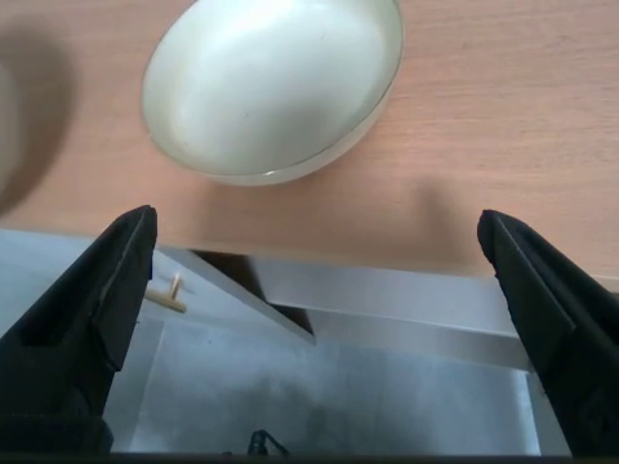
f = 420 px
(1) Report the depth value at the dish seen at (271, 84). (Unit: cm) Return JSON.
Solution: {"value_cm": 26.3}
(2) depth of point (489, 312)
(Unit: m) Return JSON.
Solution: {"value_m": 0.520}
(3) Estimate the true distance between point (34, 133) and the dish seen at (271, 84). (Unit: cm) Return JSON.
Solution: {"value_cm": 18.9}
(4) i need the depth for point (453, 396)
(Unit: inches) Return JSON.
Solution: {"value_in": 32.8}
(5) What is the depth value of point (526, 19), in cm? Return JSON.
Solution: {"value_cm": 25.2}
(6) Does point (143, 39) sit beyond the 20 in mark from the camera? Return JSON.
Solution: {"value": false}
